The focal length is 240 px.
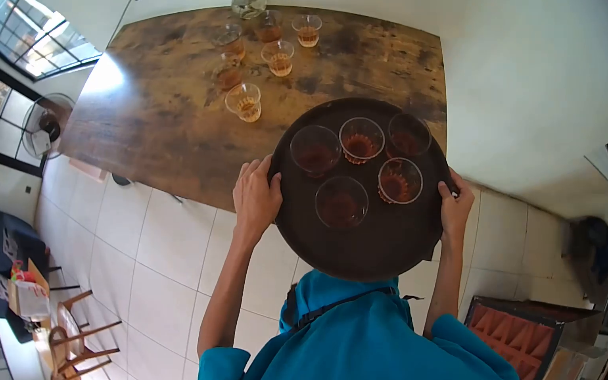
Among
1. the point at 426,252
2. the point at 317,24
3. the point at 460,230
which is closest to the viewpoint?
the point at 460,230

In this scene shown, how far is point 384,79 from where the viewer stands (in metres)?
0.490

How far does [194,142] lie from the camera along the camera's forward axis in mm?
486

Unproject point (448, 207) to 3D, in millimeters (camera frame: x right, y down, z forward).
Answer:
(251, 30, 367)

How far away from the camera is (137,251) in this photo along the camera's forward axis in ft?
5.014

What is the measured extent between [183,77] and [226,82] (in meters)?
0.163

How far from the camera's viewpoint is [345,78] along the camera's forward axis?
494 mm

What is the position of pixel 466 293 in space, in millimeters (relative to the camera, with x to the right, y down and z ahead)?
(1201, 750, 1363)

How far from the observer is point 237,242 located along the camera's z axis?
362mm

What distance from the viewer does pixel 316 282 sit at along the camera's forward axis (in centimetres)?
59.2

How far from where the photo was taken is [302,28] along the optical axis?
0.483 m

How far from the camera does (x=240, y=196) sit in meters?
0.383

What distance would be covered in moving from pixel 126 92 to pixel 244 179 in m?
0.548

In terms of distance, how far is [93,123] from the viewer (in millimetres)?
533

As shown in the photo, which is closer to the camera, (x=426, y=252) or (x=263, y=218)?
(x=263, y=218)

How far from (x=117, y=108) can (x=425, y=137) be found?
81.0 centimetres

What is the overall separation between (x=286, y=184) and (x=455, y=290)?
370 millimetres

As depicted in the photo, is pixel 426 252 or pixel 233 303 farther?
pixel 426 252

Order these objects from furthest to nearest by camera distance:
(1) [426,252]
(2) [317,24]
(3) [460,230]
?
1. (2) [317,24]
2. (1) [426,252]
3. (3) [460,230]

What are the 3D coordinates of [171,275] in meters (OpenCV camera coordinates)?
(-0.920, 0.605, 1.443)

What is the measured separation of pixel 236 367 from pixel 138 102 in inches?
26.80

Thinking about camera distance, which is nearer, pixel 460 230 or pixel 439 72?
pixel 460 230

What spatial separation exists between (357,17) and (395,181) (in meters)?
0.471
